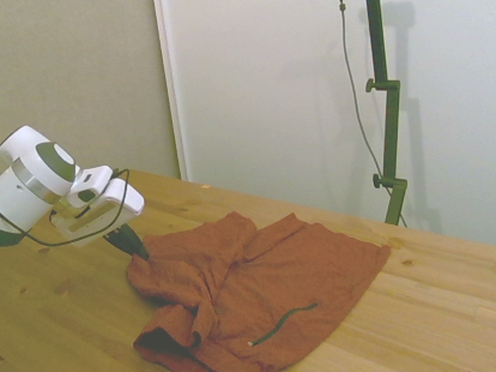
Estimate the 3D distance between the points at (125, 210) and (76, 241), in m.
0.159
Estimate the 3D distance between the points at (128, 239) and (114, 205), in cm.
9.3
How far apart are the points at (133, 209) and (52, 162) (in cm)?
17.9
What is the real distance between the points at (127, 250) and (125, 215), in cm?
10.5
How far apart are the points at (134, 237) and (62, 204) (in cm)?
16.0
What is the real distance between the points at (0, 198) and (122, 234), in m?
0.255
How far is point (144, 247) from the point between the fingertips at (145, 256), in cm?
2.1
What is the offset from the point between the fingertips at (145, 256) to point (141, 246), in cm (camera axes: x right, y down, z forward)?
-0.6, -2.3, -1.3
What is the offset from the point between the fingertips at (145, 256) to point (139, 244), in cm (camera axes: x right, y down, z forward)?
-1.0, -2.8, -1.6
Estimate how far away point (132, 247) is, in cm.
92.0
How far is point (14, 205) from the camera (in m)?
0.731
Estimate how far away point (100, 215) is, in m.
0.879
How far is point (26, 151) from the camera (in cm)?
76.1
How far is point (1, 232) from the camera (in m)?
0.730
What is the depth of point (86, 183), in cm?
84.5
